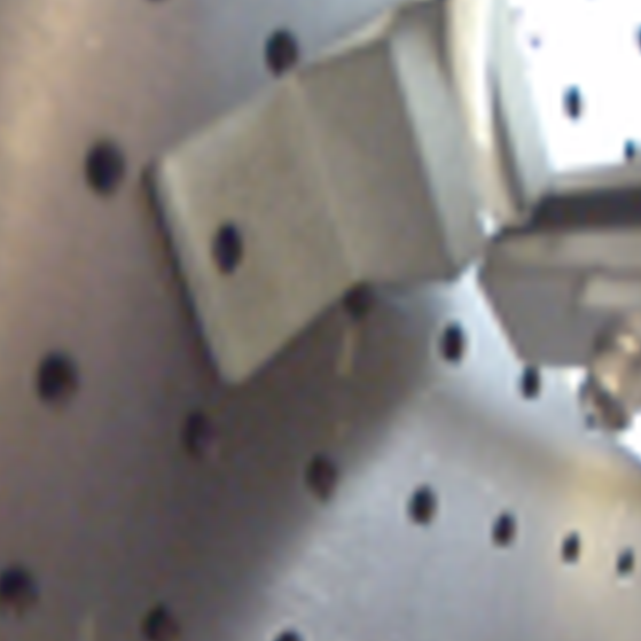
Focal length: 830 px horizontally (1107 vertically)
Input: The point at x=207, y=551: less than 50 millimetres from camera? Write 1 for yes and 0 for no.
Output: 0
Input: Distance of the point at x=527, y=512 from the lens? No need to be exact.
Output: 173 millimetres
Input: Estimate the camera's range to the fixture at x=324, y=207. No need to be exact.
Output: 136 millimetres
Input: Looking at this photo, is the point at x=97, y=504 farther from the camera than the point at x=402, y=394? Write 1 for yes and 0 for no.
Output: 0
